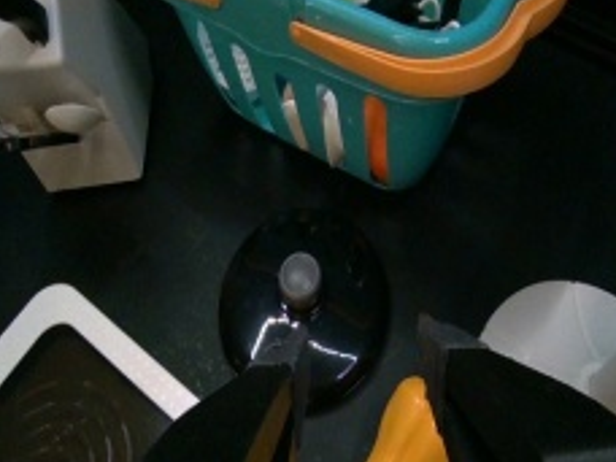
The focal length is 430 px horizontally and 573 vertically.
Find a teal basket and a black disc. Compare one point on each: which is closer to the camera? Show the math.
Teal basket: pixel (274, 52), depth ~ 24.2 cm
Black disc: pixel (314, 268), depth ~ 27.1 cm
Comparison: 24.2 < 27.1
Closer: teal basket
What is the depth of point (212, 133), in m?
0.36
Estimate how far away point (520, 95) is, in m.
0.36
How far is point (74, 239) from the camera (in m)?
0.33
